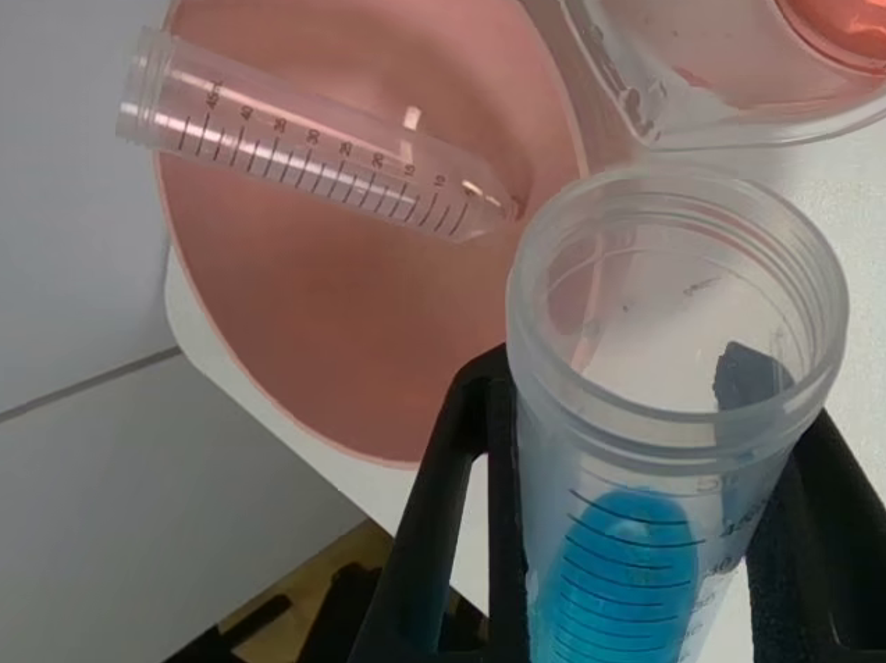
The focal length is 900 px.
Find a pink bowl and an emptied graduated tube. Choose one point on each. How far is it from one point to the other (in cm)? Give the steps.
Pink bowl: pixel (353, 0), depth ≈ 25.6 cm
Emptied graduated tube: pixel (210, 111), depth ≈ 23.4 cm
Offset across the image ≈ 5.1 cm
Depth offset = 25.6 - 23.4 = 2.2 cm
Distance = sqrt(offset across the image^2 + depth offset^2) = sqrt(5.1^2 + 2.2^2) = 5.6 cm
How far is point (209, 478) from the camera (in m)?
0.572
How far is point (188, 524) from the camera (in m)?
0.594
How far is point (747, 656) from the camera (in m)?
0.323
